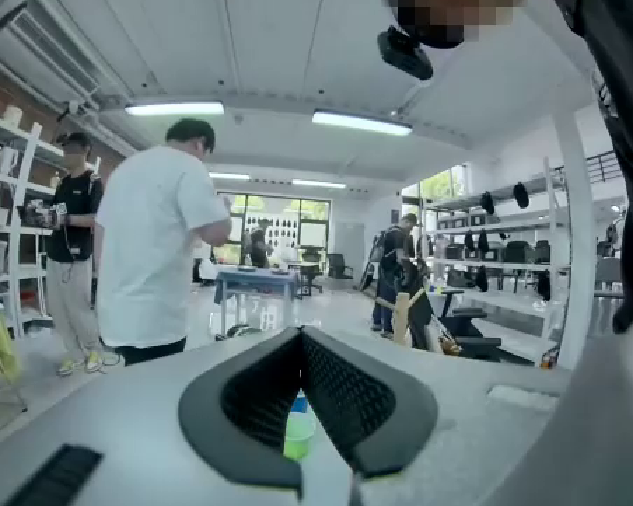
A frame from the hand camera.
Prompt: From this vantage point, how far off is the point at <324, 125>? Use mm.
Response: approx. 2852 millimeters

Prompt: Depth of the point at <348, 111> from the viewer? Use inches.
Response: approx. 94.5 inches

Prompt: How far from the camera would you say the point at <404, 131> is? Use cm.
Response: approx. 221.1 centimeters

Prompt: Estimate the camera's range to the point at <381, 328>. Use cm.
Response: approx. 302.2 centimeters

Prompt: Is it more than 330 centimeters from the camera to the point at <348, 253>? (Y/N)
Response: Y

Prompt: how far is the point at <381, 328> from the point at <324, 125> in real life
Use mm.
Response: approx. 3151 millimeters

